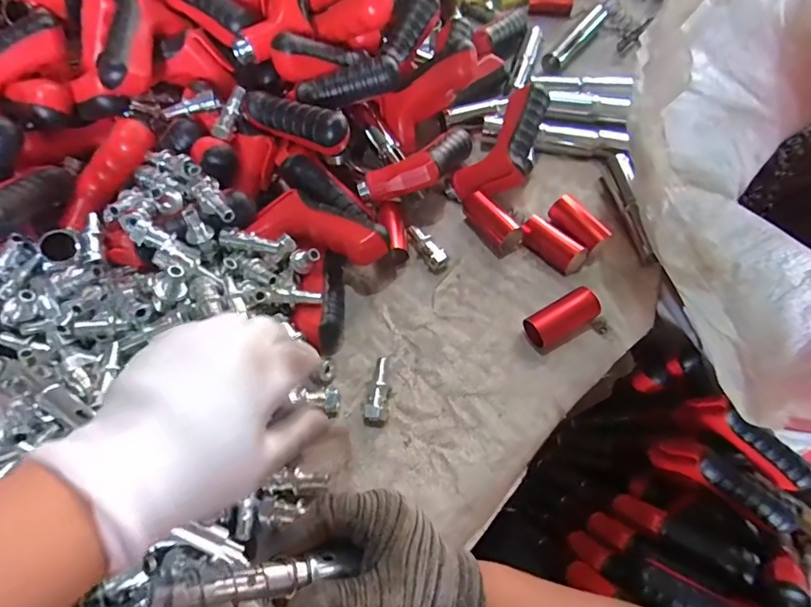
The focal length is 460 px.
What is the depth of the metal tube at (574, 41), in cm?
61.8
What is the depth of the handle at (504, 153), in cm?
47.6
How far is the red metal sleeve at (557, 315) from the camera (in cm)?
40.4
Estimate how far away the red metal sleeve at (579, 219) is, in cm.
45.1
